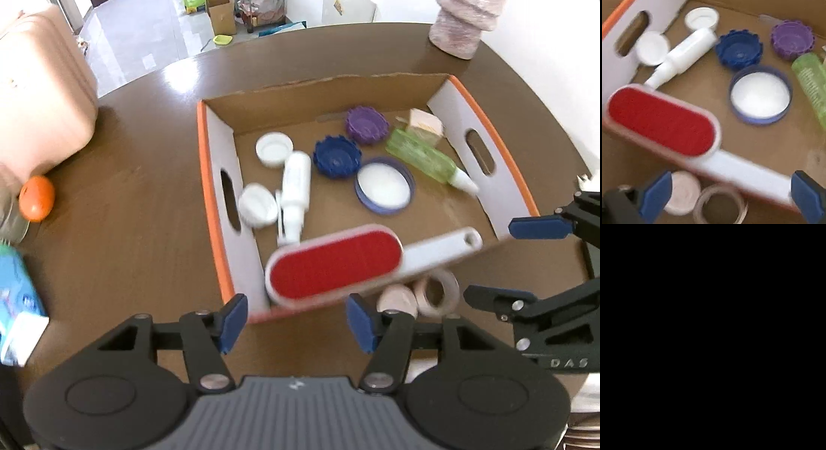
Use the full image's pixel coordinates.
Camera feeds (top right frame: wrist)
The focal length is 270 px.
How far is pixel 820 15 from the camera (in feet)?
0.954

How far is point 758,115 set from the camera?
28.1cm

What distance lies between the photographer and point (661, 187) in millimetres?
114

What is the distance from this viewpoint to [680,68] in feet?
0.989

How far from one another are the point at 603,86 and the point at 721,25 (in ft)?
0.559

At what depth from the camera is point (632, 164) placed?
27.7cm

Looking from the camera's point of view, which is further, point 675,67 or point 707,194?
point 675,67

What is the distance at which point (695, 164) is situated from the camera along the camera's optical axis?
0.244 m

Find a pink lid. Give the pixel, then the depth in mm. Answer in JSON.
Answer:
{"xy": [680, 193], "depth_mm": 251}

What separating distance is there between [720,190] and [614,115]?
0.133m

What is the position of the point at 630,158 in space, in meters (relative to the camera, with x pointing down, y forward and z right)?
(0.050, 0.280, -0.091)

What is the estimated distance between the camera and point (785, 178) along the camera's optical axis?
237 millimetres

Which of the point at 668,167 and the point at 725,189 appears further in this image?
the point at 668,167

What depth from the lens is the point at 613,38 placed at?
0.918 feet

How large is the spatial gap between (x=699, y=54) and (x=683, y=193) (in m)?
0.156

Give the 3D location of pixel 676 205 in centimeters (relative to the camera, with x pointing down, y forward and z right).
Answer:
(9.0, 24.7, -3.6)

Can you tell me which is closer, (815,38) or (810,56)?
(810,56)

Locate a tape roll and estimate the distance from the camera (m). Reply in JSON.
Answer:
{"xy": [720, 210], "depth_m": 0.248}

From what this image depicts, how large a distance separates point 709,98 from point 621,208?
0.227 meters
